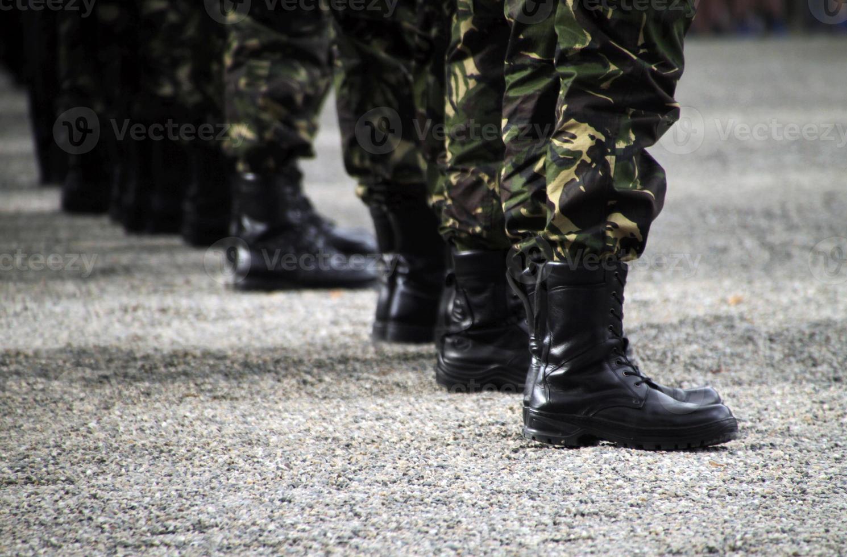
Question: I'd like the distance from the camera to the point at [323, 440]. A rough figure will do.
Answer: About 2.0m.

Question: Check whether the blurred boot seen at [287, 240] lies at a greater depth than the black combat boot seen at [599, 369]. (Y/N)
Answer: Y

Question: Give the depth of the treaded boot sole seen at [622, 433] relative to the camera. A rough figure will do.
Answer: About 2.0m.

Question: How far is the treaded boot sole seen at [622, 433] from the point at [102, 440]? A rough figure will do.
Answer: Somewhere around 0.7m.

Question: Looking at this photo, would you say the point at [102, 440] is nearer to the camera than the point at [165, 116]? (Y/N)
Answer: Y

